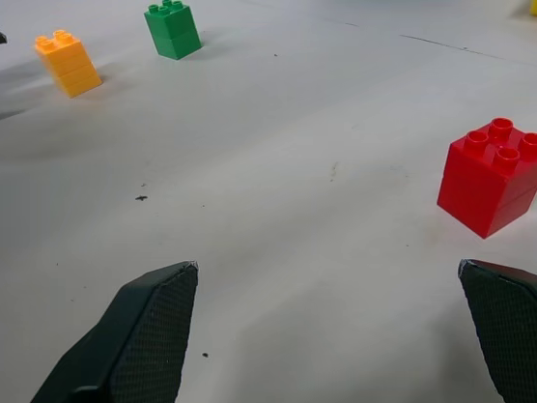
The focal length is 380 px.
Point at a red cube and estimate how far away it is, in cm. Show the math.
Location: (497, 164)
Edges: (465, 224), (513, 127)
Span in the image = sqrt((513 - 465)^2 + (224 - 127)^2) = 108 px
True span: about 4.7 cm
Depth = focal length * true span / span in the image = 380 * 4.7 / 108 = 16.5 cm
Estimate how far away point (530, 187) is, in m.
0.165
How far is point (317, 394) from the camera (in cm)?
12.5
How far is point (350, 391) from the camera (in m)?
0.124
